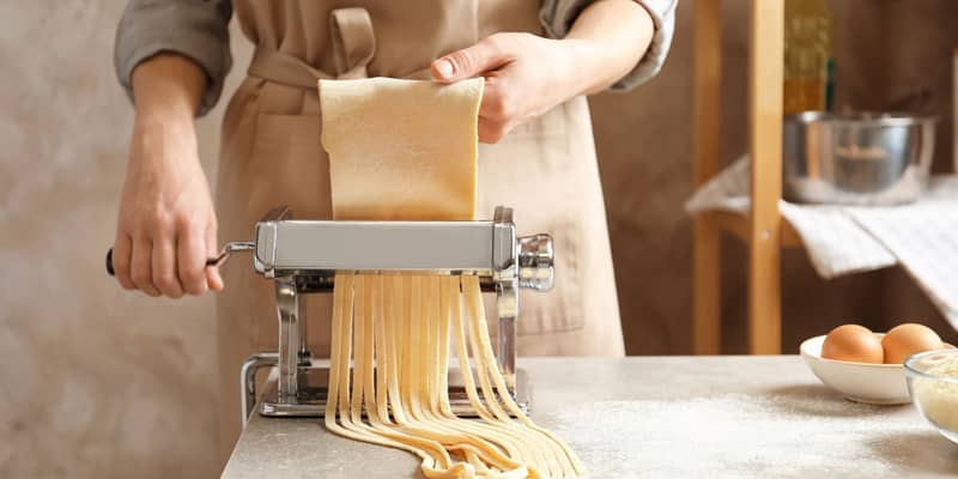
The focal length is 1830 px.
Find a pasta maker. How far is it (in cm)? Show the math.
Location: (380, 253)
Edges: (110, 267), (552, 256)
Apparent size = √((552 - 110)² + (267 - 256)²) = 442 px
Actual size ≈ 32.6 cm
Distance = focal length · actual size / apparent size = 1830 · 32.6 / 442 = 135.0 cm
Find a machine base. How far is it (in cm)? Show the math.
Location: (320, 381)
Edges: (260, 398), (531, 390)
Apparent size = √((531 - 260)² + (398 - 390)²) = 271 px
Actual size ≈ 21.1 cm
Distance = focal length · actual size / apparent size = 1830 · 21.1 / 271 = 142.5 cm
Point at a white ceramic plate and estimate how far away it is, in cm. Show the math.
Location: (858, 376)
Edges: (801, 355), (910, 399)
Apparent size = √((910 - 801)² + (399 - 355)²) = 118 px
Actual size ≈ 9.2 cm
Distance = focal length · actual size / apparent size = 1830 · 9.2 / 118 = 142.7 cm
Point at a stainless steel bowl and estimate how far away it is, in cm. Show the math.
Location: (856, 157)
Edges: (782, 159), (931, 155)
Apparent size = √((931 - 782)² + (159 - 155)²) = 149 px
Actual size ≈ 18.0 cm
Distance = focal length · actual size / apparent size = 1830 · 18.0 / 149 = 221.1 cm
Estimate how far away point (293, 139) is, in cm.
172.9
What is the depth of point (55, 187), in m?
2.502
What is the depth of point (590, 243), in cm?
178.9
